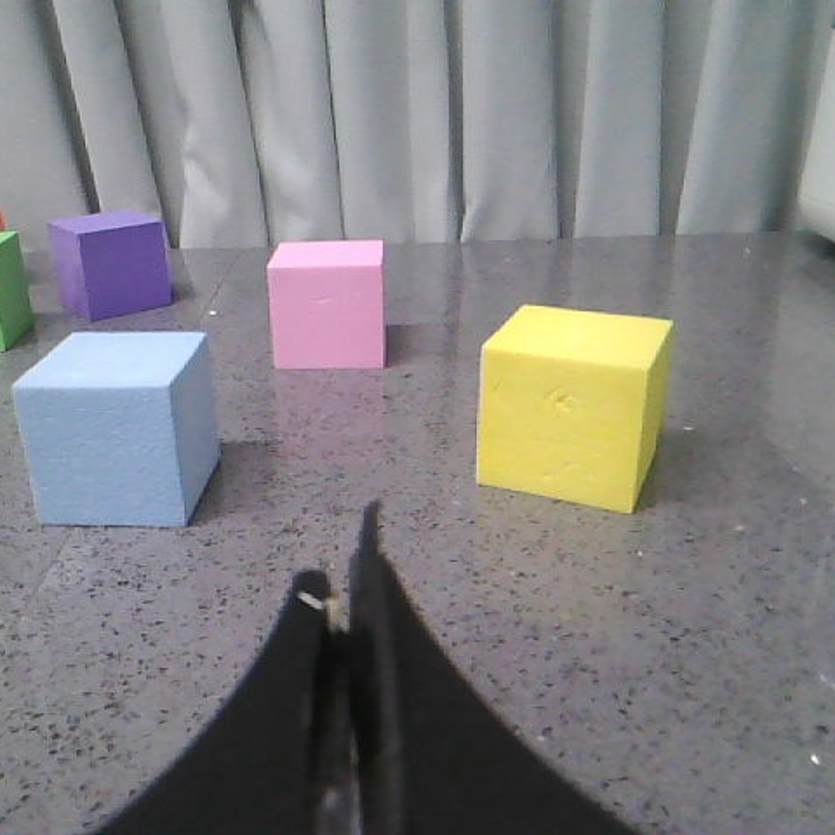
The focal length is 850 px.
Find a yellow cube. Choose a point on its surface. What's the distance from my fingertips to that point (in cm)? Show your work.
Where the fingertips would meet: at (352, 632), depth ~ 11.7 cm
Yellow cube: at (576, 406), depth ~ 31.9 cm
Forward = object depth - fingertip depth = 31.9 - 11.7 = 20.2 cm
Right of the fingertips ~ 8.9 cm
Down from the fingertips ~ -2.9 cm
Straight-line distance = sqrt(forward**2 + right**2 + down**2) = sqrt(20.2**2 + 8.9**2 + (-2.9)**2) = 22.3 cm
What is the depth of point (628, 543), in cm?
30.7
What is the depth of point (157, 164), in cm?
76.8
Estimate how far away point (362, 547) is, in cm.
12.5
